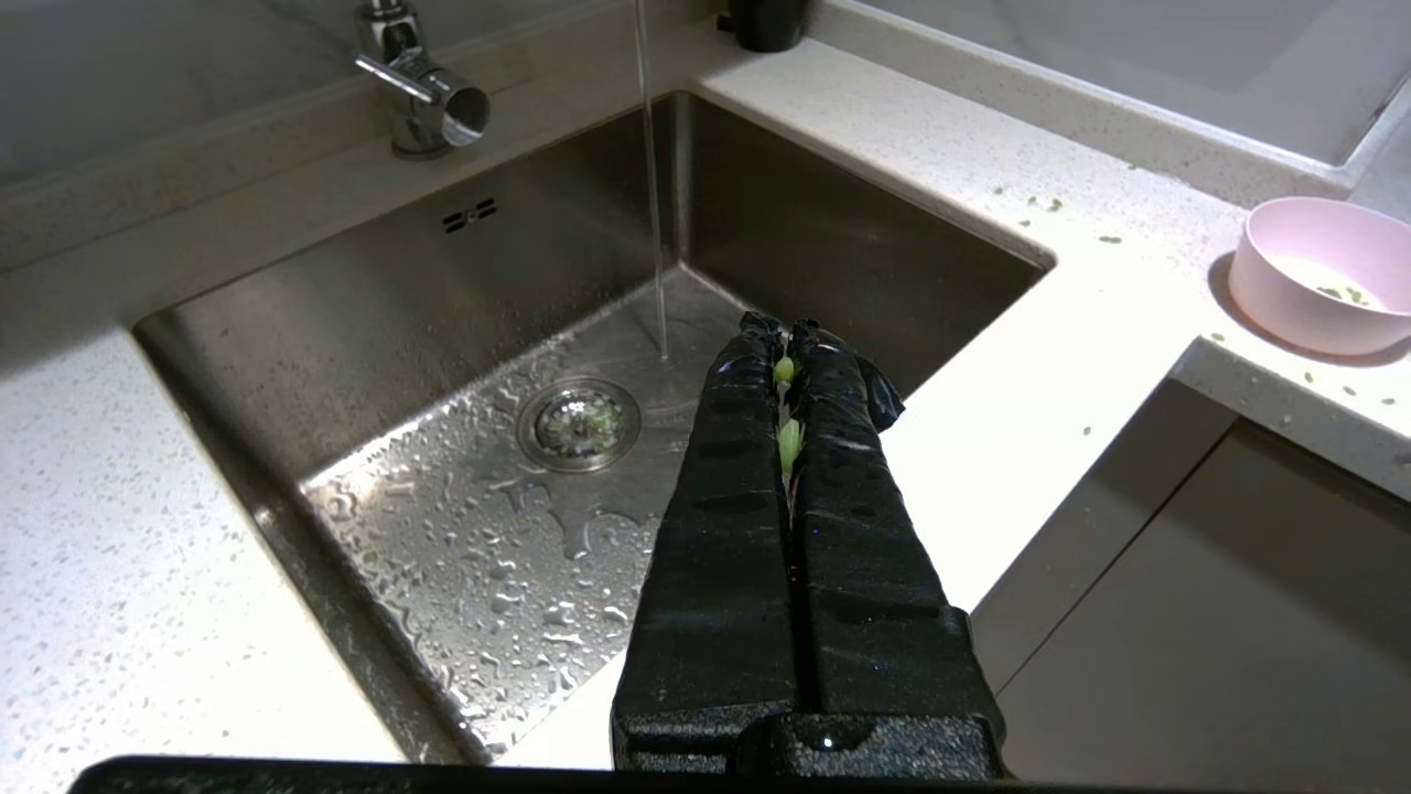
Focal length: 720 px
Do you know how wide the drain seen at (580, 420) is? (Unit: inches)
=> 4.6 inches
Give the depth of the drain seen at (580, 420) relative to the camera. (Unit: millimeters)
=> 698 millimeters
